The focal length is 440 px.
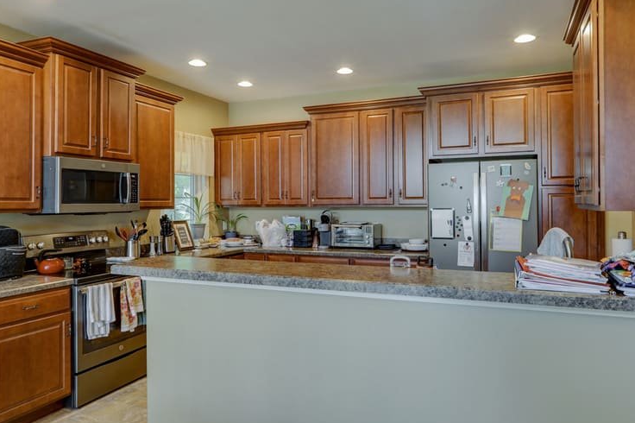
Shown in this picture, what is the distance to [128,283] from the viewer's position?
344 centimetres

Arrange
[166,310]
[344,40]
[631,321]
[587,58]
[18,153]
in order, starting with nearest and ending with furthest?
[631,321], [166,310], [587,58], [18,153], [344,40]

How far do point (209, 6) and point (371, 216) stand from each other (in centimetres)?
290

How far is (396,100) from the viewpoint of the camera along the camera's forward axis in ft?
14.6

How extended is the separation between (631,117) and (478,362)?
4.58ft

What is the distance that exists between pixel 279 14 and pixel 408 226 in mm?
2710

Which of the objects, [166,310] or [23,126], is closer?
[166,310]

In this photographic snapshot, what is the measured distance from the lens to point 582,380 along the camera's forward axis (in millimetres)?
1317

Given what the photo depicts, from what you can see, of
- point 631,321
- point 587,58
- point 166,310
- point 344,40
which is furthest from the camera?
point 344,40

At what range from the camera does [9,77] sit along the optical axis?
2844 mm

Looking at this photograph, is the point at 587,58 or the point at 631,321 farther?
the point at 587,58

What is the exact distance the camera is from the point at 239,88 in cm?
496

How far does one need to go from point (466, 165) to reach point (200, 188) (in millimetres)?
3058

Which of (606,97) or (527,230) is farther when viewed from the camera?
(527,230)

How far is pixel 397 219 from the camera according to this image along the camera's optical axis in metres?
4.90

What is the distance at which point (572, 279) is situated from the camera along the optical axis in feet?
4.33

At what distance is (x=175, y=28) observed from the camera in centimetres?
318

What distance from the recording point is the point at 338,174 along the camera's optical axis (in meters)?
4.74

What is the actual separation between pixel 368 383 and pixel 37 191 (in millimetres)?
2694

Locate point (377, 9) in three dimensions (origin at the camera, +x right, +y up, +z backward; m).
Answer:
(0.40, 1.35, -2.90)

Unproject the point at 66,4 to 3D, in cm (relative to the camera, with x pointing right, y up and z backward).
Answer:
(-161, 133, -279)

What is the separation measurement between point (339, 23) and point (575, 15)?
148cm

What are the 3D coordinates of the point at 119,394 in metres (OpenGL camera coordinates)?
(-1.51, -1.39, -3.41)
